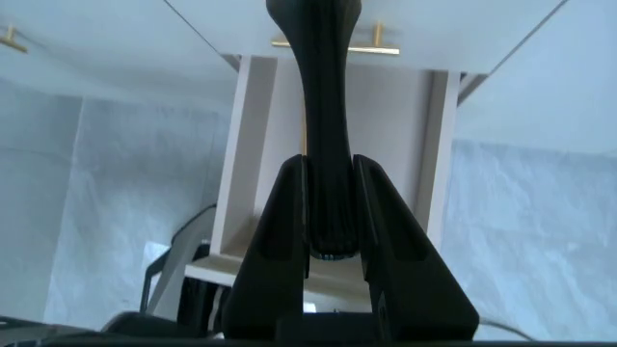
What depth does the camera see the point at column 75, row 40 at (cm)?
42.1

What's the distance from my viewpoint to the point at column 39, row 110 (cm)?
103.0

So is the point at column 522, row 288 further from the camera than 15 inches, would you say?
yes

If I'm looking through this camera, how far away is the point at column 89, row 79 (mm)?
640

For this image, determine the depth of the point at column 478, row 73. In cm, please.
38.9

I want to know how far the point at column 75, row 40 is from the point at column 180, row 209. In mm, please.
803

